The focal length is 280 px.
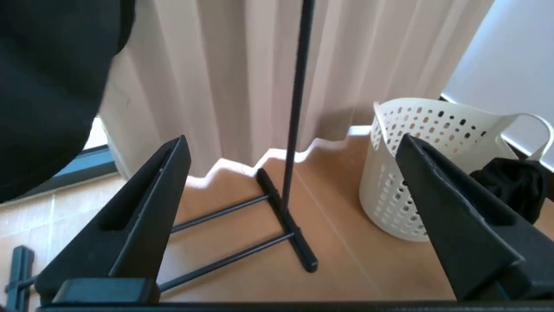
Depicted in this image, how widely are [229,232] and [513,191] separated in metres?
0.733

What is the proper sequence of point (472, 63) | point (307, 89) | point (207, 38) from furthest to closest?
point (472, 63) > point (307, 89) > point (207, 38)

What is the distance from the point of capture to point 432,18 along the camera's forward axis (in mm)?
923

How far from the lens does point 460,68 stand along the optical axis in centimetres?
117.2

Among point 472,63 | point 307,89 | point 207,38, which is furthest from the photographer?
point 472,63

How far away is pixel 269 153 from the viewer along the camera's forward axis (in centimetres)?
108.8

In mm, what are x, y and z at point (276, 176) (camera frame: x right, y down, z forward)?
(12, 75, 1026)

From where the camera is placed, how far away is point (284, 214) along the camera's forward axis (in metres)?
0.876

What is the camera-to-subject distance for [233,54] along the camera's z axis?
72.7cm

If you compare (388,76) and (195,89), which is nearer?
(195,89)

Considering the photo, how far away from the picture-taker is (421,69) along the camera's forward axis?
1101 millimetres

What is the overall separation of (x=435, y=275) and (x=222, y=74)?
82.9 cm

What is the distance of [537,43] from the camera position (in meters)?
0.928

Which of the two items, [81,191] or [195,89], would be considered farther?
[81,191]

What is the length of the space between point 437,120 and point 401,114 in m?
0.120

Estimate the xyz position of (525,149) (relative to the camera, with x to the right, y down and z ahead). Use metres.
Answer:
(0.945, -0.022, 1.045)

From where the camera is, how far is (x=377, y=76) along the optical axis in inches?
40.21

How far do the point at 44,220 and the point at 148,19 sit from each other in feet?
2.363

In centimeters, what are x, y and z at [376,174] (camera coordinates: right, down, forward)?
(28.4, 5.2, 77.9)

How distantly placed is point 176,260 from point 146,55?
1.791 ft

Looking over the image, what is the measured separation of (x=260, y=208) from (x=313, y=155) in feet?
1.086

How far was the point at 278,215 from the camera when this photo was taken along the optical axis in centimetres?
90.3
